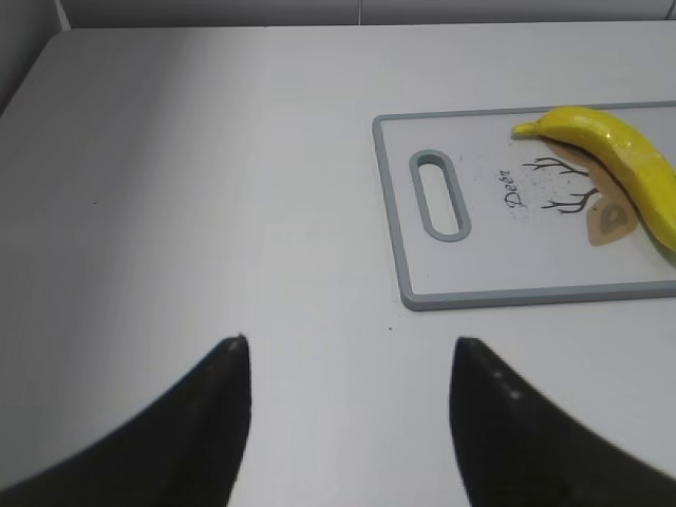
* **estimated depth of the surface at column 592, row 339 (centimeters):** 37.5
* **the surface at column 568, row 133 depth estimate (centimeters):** 48.3
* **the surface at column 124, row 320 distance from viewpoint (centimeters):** 38.6
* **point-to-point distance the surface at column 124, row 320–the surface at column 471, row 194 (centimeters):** 30.2
